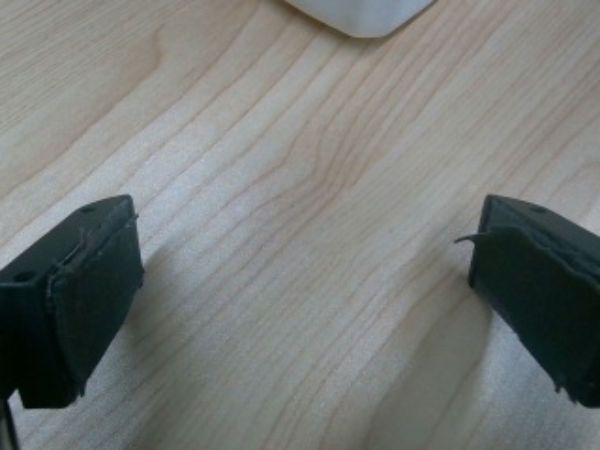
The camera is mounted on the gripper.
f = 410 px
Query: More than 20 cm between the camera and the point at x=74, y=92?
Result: nope
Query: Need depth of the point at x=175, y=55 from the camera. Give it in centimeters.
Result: 13.4 cm
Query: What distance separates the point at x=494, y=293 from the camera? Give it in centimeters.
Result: 9.0 cm
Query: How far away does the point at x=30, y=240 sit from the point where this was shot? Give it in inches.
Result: 4.1 in
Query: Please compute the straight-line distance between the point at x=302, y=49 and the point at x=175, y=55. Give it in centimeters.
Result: 4.3 cm
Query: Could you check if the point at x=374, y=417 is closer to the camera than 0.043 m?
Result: nope
